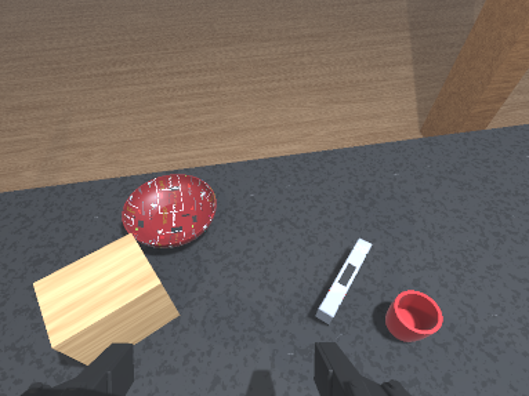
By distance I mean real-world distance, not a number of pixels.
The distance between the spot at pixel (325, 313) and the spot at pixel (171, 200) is 212 mm.
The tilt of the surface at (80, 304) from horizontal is 0 degrees.
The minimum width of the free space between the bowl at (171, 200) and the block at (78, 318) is 15 mm.
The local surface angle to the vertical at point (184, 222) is 90 degrees.
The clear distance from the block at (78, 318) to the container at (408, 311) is 180 mm.
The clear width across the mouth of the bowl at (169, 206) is 96 mm.
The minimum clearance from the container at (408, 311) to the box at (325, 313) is 35 mm.
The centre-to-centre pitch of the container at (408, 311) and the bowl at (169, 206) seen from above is 249 mm.
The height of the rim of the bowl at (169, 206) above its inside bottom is 23 mm.
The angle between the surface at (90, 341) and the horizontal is 90 degrees.
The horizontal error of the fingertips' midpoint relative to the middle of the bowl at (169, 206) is 184 mm.
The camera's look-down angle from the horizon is 47 degrees.
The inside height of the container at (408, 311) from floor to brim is 27 mm.
